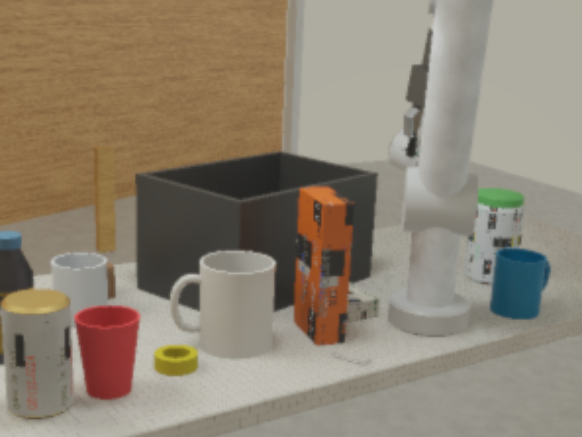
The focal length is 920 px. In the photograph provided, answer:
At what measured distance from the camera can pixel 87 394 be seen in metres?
1.04

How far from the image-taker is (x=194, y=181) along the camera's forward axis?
1409 millimetres

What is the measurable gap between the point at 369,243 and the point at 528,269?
269 mm

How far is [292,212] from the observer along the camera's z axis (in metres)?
1.29

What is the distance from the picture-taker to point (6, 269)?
108.2 cm

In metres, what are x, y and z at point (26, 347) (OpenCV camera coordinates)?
(-0.261, 0.130, 0.958)

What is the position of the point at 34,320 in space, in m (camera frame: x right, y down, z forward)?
(-0.251, 0.102, 0.950)

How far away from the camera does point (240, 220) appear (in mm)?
1214

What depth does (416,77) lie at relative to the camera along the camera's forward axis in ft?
5.07

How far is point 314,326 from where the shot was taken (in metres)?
1.20

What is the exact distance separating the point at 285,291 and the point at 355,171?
244 mm

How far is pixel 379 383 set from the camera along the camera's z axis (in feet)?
3.71

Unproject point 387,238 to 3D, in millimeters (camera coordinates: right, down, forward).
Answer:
(177, 36, 1698)

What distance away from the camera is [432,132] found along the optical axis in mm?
1159
